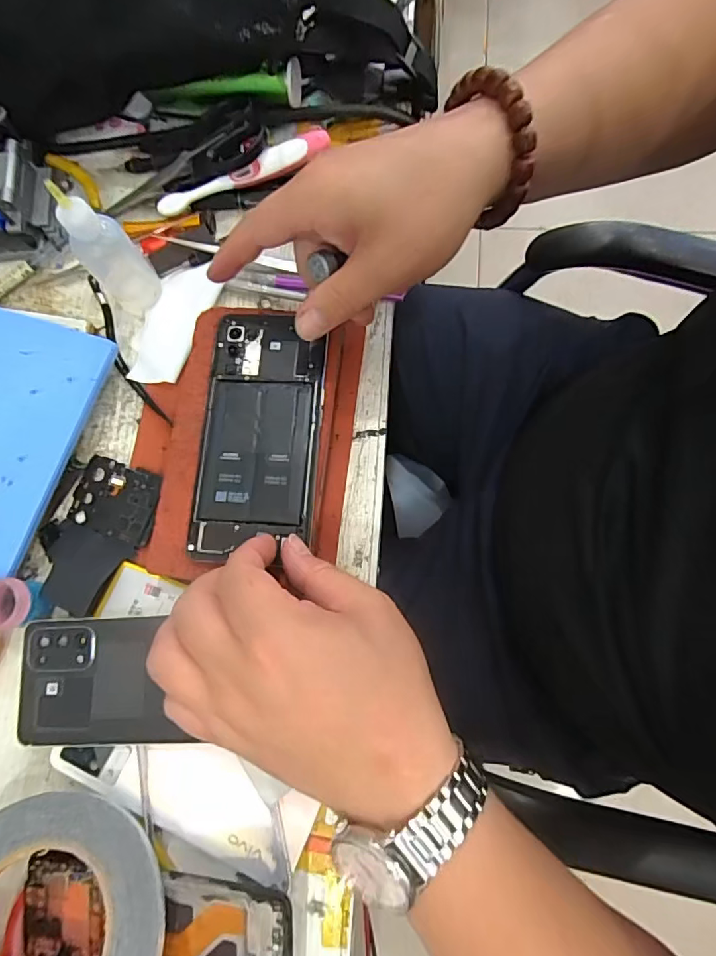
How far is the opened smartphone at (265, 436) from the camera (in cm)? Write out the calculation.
Edges: (257, 313), (222, 561)
Actual size parallel to the image plane ≈ 15.1 cm
Size in the image = √((257 − 222)² + (561 − 313)²) = 250 px
Focal length ≈ 510 px
Depth = focal length × actual size ÷ size in the image = 510 × 15.1 ÷ 250 = 30.8 cm
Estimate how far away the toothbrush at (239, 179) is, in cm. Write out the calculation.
Edges: (157, 207), (330, 140)
Actual size parallel to the image plane ≈ 13.7 cm
Size in the image = √((330 − 157)² + (207 − 140)²) = 186 px
Depth = focal length × actual size ÷ size in the image = 510 × 13.7 ÷ 186 = 37.6 cm
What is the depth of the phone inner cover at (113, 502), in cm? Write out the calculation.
Edges: (75, 488), (155, 517)
Actual size parallel to the image plane ≈ 5.7 cm
Size in the image = √((155 − 75)² + (517 − 488)²) = 85 px
Depth = focal length × actual size ÷ size in the image = 510 × 5.7 ÷ 85 = 34.2 cm
